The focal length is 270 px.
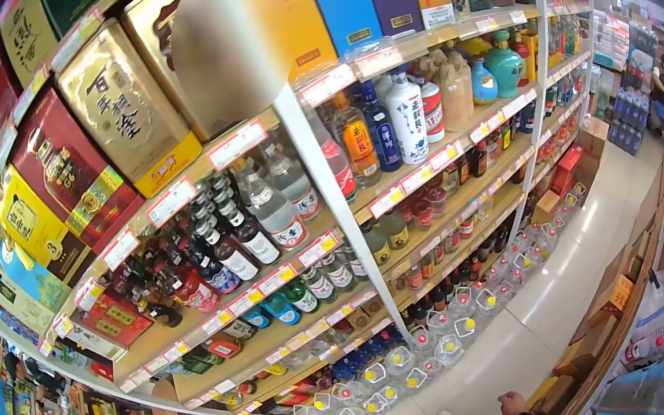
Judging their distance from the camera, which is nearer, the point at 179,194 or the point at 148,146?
the point at 148,146

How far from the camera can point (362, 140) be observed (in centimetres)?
54.2

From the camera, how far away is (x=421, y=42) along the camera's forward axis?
0.418m

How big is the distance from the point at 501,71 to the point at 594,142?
1.278 meters

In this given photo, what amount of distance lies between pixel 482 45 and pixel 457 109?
0.345 m

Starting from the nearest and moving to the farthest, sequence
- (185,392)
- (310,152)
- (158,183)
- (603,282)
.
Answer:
(158,183) → (310,152) → (185,392) → (603,282)

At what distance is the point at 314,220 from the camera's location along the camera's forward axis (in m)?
0.606

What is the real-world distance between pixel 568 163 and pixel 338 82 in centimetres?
163.3

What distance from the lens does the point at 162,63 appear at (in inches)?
11.41

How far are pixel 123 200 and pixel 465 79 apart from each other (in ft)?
2.555

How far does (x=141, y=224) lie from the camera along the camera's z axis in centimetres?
35.1

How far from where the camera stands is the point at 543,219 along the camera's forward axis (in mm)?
1292

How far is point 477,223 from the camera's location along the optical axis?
1.052 meters

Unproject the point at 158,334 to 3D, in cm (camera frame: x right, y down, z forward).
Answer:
(-48.0, 32.7, 56.1)

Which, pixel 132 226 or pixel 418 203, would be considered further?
pixel 418 203

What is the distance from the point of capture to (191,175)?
368mm

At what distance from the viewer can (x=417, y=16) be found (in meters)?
0.411

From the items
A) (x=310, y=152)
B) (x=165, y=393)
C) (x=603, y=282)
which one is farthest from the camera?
(x=603, y=282)

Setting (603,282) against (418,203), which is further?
(603,282)

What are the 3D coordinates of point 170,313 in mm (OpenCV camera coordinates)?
(-404, 249, 545)

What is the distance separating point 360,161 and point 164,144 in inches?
15.46

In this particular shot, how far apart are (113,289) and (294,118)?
62.4 centimetres

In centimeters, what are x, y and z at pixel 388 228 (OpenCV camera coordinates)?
(15.7, 5.7, 73.7)
